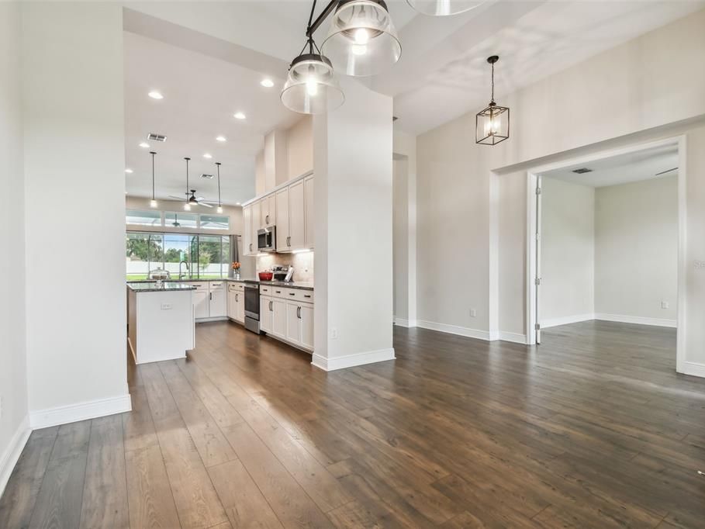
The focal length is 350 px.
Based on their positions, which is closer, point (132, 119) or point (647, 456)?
point (647, 456)

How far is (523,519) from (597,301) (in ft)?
24.8

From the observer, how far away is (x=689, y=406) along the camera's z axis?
2.85 m

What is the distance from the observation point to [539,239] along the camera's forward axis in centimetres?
503

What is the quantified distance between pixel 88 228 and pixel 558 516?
3.30 metres

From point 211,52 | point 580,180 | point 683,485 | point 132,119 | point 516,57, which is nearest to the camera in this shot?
point 683,485

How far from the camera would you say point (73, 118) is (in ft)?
8.09

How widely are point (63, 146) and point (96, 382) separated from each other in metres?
1.72

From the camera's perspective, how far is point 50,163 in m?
2.39

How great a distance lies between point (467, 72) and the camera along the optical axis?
431 centimetres

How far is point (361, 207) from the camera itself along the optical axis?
13.2 feet

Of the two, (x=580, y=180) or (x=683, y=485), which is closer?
(x=683, y=485)

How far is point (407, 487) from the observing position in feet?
5.78

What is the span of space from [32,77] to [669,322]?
30.8 ft

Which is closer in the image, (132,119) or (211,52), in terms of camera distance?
(211,52)

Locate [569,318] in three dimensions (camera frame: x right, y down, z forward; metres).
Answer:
(4.30, 1.07, 7.12)

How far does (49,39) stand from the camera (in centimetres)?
240

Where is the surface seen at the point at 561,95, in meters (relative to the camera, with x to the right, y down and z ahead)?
(2.52, -2.05, 4.35)

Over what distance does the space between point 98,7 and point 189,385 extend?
3164mm

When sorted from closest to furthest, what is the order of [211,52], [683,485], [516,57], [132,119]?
[683,485]
[211,52]
[516,57]
[132,119]

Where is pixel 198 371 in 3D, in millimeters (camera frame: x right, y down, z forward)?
(-1667, 1157, 3713)

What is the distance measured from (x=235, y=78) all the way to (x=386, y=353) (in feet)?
12.4

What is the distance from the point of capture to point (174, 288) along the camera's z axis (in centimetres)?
431
